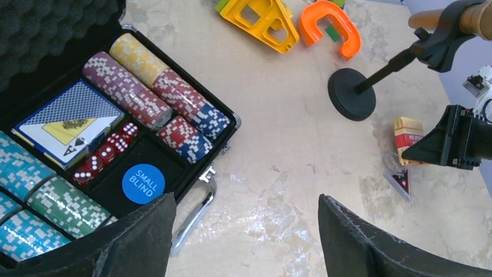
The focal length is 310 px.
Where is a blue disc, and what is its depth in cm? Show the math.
Position in the image: (144, 178)
Edges: (125, 195), (160, 171)
Size in pixels = sqrt((160 - 125)^2 + (195 - 171)^2) = 42 px
Actual size ≈ 4.9 cm
Depth = focal length * actual size / size in pixels = 310 * 4.9 / 42 = 36.2 cm
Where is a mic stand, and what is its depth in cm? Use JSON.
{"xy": [432, 49], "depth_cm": 42.0}
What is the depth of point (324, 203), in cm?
13.4
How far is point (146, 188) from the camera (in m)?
0.381
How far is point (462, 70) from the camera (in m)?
0.752
